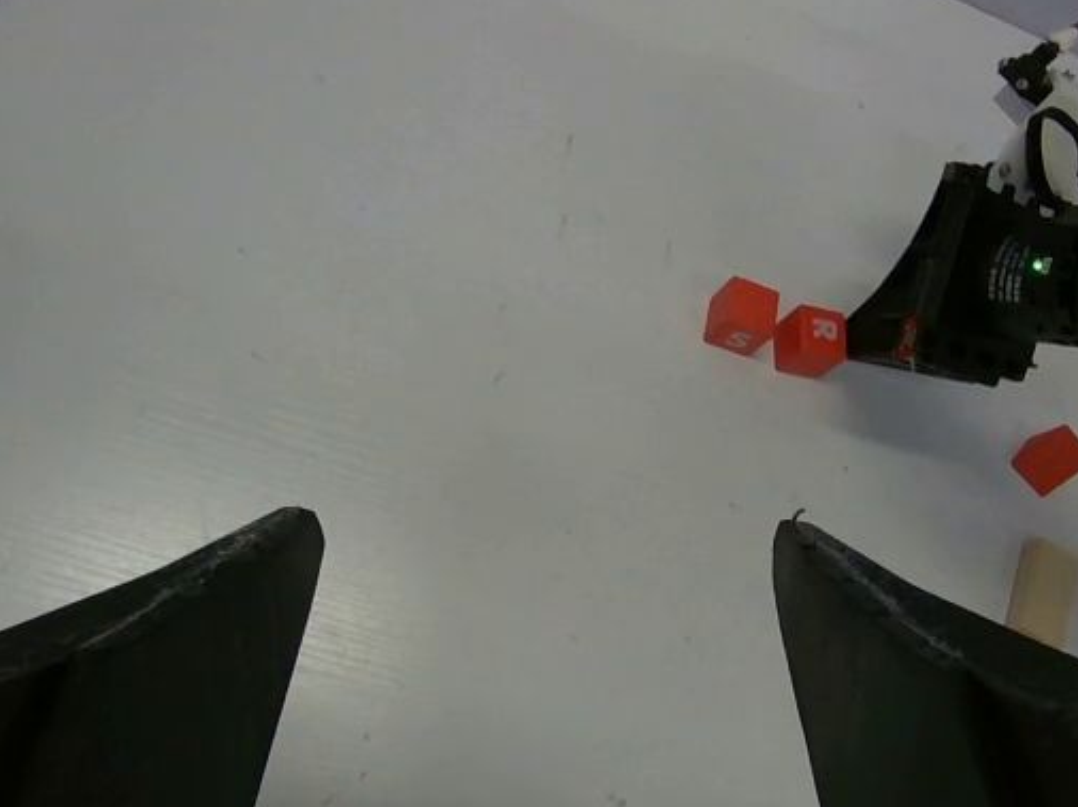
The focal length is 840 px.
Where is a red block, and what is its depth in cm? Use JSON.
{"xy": [742, 309], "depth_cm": 45.0}
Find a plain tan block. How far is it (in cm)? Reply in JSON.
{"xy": [1047, 575], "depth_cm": 48.3}
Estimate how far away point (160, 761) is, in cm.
9.6
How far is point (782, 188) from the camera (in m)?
0.526
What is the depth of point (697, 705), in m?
0.409
